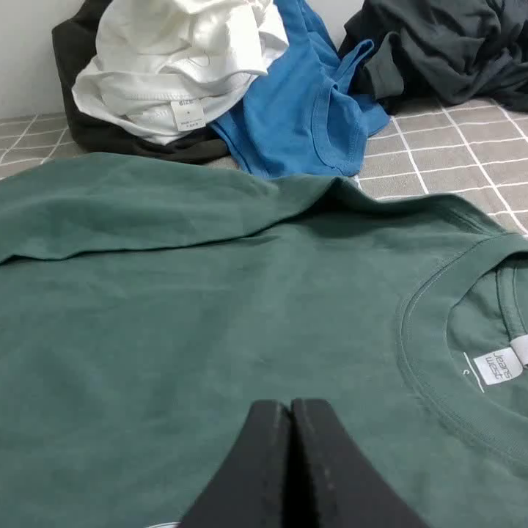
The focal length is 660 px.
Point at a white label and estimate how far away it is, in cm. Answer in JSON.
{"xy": [497, 365], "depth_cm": 33.7}
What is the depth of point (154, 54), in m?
0.59
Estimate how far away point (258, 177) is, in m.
0.52
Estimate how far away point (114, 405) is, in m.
0.35
